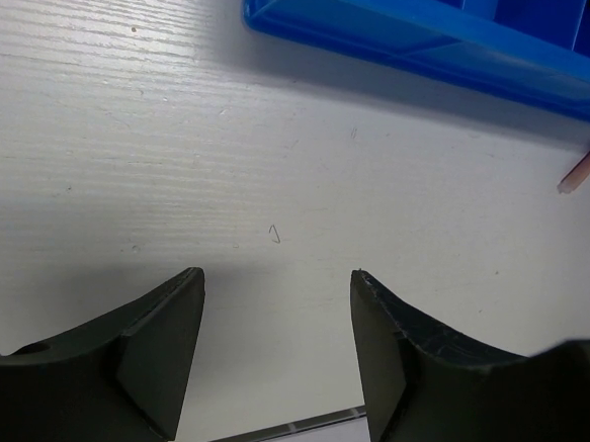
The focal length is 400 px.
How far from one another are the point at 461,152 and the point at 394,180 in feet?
0.199

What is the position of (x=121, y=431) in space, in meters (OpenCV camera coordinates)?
(-0.036, 0.043, 0.079)

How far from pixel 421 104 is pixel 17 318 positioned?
0.858 feet

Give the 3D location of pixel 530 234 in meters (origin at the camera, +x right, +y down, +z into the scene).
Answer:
(0.202, 0.011, 0.340)

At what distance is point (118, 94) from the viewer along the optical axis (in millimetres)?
188

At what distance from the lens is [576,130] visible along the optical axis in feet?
1.095

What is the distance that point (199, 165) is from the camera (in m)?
0.211

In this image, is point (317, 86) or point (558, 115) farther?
point (558, 115)

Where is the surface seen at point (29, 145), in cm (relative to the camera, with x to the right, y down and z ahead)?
(-12.0, -3.4, 17.7)

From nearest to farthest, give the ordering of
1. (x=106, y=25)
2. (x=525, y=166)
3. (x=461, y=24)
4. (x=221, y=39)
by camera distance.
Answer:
(x=461, y=24)
(x=106, y=25)
(x=221, y=39)
(x=525, y=166)

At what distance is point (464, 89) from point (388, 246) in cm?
11.9

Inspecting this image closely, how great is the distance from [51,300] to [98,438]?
151 millimetres

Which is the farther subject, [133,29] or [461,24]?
[133,29]

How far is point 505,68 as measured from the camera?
0.220 metres

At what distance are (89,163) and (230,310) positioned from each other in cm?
11.2

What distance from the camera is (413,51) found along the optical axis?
0.698 feet

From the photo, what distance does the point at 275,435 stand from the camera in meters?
0.275

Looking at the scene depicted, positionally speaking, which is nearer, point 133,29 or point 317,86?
point 133,29

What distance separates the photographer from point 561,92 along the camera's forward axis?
0.851 ft

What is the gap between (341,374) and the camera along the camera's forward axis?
0.944 ft

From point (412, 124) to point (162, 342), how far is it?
21.6 centimetres

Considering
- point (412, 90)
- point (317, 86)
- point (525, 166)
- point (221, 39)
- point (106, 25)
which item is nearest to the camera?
point (106, 25)

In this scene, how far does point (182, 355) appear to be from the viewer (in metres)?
0.122
